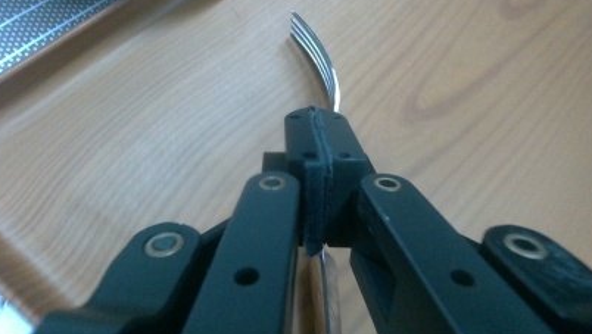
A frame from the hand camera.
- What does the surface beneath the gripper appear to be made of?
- The surface appears to be made of wood or a wood-grain material.
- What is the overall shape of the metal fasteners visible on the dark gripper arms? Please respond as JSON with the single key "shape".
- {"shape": "round"}
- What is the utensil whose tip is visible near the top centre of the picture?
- A fork
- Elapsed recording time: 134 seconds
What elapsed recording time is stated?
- 134 seconds
- Taking depth into account, what's the distance between point (158, 62) and point (332, 64)? Roughly is fine.
- Roughly 8 centimetres
- How far back from the lens is the fork at (317, 52)? Roughly is fine.
- Roughly 15 centimetres
